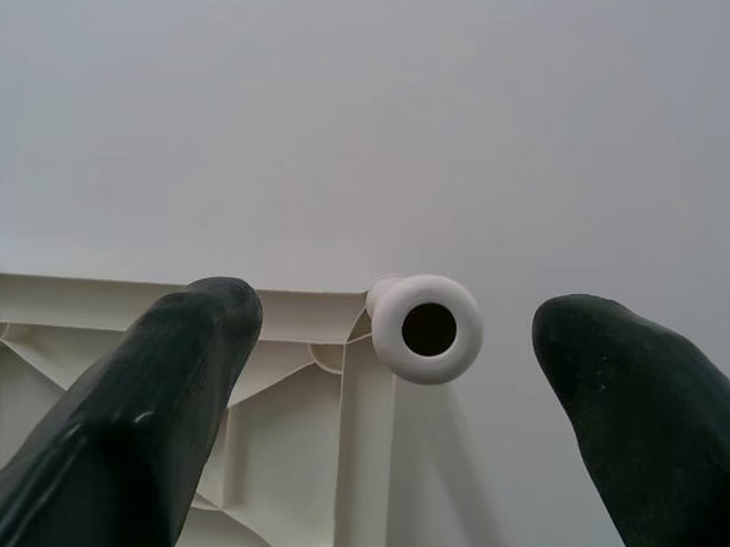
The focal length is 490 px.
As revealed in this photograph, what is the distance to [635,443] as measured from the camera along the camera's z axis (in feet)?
0.23

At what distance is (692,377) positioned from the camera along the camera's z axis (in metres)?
0.07

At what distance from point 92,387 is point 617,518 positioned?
0.253 ft

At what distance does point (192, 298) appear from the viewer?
0.252 feet

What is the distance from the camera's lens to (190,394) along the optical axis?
0.06 meters

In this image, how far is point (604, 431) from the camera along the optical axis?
78 mm

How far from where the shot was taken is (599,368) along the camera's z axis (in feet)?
0.26

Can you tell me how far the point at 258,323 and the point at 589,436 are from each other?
0.07m

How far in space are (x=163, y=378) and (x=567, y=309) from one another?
0.07m

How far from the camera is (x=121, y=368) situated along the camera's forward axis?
0.06m

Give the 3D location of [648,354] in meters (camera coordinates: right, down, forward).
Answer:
(0.041, 0.012, 0.072)

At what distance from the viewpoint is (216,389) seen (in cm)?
7.6

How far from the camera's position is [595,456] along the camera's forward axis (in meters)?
0.08

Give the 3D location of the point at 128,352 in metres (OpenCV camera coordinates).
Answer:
(-0.031, 0.010, 0.063)

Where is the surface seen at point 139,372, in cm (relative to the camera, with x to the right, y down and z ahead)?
(-2.8, 1.2, 6.0)
